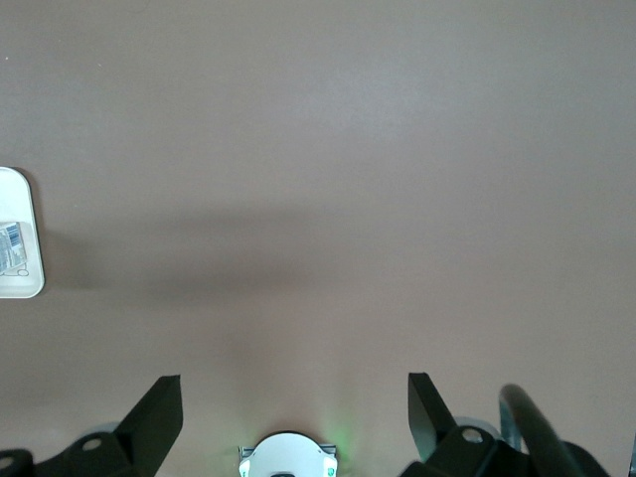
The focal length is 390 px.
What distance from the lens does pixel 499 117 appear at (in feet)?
1.960

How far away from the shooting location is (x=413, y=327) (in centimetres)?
68.3

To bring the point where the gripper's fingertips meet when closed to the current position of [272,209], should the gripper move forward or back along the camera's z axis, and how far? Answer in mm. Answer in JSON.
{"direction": "forward", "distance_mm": 466}

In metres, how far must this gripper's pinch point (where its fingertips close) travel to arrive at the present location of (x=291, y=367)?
0.566

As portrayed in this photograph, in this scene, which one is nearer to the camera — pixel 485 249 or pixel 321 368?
pixel 485 249

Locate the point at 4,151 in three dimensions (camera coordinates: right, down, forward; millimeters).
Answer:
(-500, -140, 603)

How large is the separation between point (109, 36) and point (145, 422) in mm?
630

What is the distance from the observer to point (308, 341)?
688 mm

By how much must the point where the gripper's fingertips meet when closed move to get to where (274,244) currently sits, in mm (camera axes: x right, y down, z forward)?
(-66, -52, 481)

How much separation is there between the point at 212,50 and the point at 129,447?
23.00 inches

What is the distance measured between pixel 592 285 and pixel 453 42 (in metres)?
0.477

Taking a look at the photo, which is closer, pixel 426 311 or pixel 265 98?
pixel 265 98

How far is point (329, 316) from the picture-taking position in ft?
2.222

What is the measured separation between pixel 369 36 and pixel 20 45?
1.700ft

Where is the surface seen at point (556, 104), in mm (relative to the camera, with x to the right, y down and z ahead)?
(367, -211, 593)

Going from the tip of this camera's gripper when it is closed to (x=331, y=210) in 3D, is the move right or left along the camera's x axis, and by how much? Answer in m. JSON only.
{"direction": "right", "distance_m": 0.029}

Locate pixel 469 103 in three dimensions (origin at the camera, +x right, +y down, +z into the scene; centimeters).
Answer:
(23.1, -21.1, 59.2)

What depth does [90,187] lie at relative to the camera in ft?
2.027

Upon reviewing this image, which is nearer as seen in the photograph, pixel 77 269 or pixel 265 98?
pixel 265 98

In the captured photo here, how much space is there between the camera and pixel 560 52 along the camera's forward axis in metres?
0.575

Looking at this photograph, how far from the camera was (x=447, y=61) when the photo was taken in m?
0.577

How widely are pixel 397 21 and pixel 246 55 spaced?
22.9 cm

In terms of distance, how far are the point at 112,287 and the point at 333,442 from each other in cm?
50.1

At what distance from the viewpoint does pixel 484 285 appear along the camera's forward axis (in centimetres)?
66.5

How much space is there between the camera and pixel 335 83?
22.99 inches

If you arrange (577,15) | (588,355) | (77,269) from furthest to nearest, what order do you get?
(588,355), (77,269), (577,15)

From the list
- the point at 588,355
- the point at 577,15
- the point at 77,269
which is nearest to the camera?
the point at 577,15
